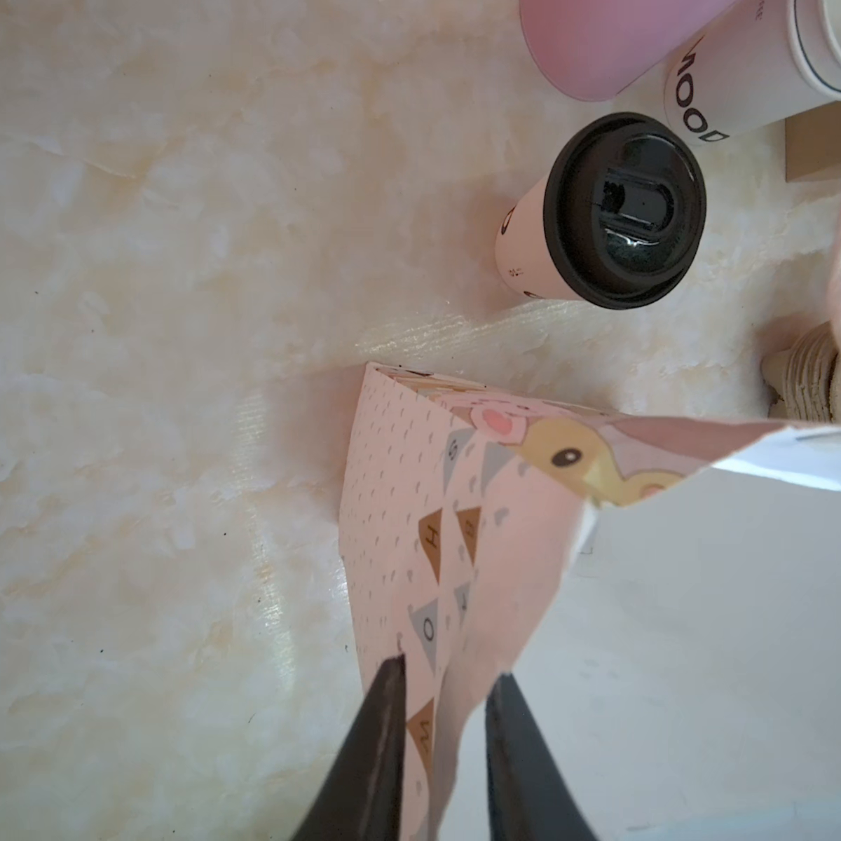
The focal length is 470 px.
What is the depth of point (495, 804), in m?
0.069
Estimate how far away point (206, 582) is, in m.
0.311
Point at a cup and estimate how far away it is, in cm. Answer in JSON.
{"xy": [784, 57], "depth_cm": 26.4}
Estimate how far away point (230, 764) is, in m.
0.330
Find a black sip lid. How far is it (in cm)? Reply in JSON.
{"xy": [625, 194], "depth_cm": 22.4}
